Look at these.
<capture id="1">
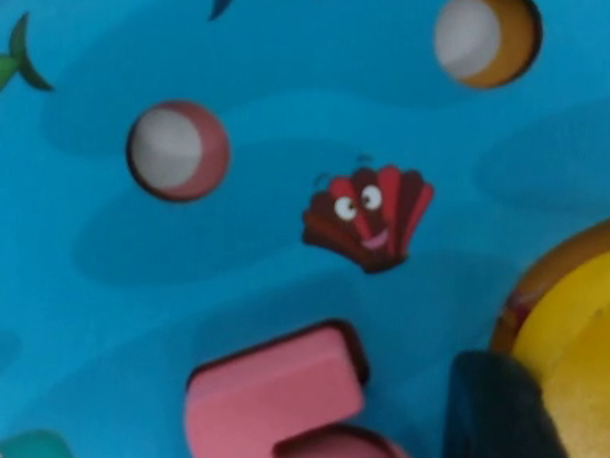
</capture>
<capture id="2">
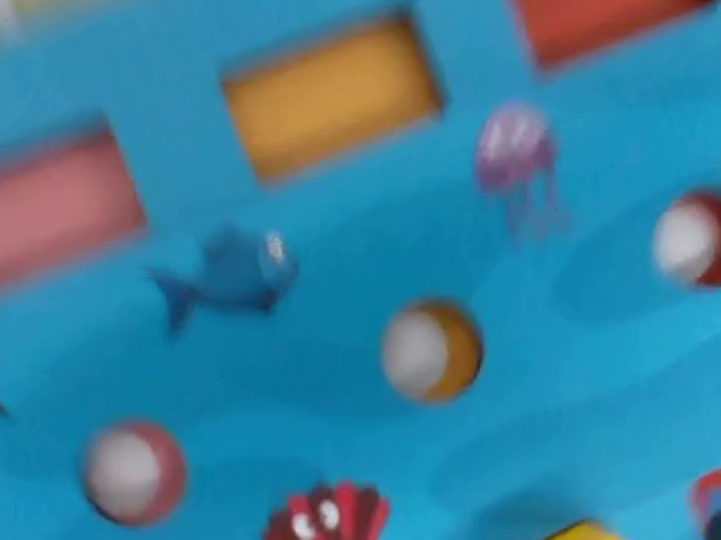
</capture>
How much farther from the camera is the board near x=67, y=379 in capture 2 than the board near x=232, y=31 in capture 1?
3.3 centimeters

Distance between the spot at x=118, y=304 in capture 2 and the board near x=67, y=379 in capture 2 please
1.1 centimeters

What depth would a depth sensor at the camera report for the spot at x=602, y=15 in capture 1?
11.2 centimeters

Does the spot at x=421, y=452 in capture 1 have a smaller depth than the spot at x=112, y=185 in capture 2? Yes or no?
Yes

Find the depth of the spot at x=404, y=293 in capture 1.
11.8 centimeters

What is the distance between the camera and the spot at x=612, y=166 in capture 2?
15.0 centimeters

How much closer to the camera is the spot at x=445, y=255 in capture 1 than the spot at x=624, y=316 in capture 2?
3.3 centimeters

